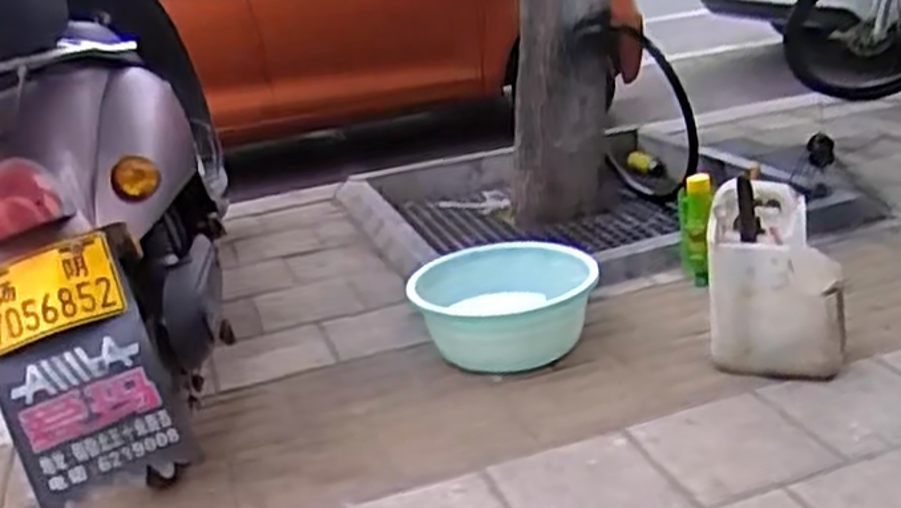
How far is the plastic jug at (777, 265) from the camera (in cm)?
156.2
